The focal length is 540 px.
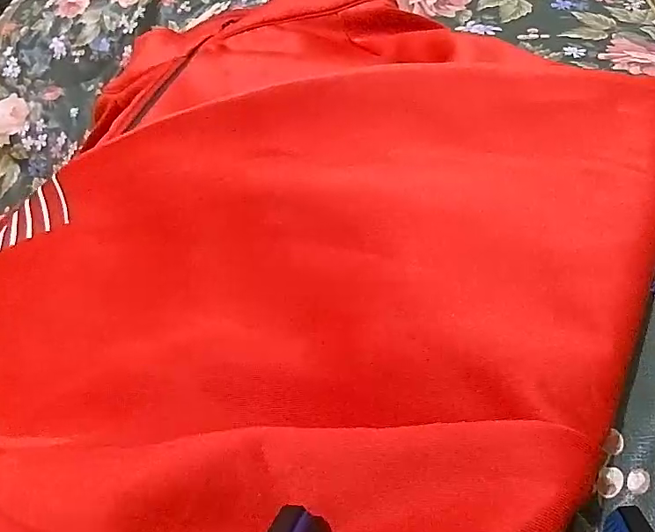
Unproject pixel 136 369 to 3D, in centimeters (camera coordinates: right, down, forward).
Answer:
(-5.7, 2.7, 14.9)

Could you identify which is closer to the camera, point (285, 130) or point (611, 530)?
point (611, 530)

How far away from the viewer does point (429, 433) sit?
105 millimetres

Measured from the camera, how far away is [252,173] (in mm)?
180

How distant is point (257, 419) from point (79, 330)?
8.1cm

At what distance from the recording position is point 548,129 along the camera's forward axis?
16.0 cm

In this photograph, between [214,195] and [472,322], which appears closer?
[472,322]

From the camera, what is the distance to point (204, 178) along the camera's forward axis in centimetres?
18.6

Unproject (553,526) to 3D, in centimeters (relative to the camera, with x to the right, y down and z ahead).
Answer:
(4.0, 4.7, 8.3)

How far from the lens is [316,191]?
16.7 centimetres

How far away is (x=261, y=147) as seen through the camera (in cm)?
18.6

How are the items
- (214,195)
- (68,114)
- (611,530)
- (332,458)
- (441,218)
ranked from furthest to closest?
(68,114) → (214,195) → (441,218) → (332,458) → (611,530)

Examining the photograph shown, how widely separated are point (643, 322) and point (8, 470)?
0.19 meters

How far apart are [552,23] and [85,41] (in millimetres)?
446

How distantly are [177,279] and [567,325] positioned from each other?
0.379 feet

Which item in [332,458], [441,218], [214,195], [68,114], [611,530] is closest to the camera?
[611,530]

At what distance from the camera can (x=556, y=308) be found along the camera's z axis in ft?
0.39

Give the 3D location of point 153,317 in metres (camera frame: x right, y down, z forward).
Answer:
(-0.054, 0.013, 0.161)

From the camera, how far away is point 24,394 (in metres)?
0.16

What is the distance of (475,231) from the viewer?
0.14m

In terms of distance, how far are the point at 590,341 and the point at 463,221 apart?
1.96 inches

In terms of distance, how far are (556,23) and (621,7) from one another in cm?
5.6

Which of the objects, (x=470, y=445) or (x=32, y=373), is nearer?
(x=470, y=445)
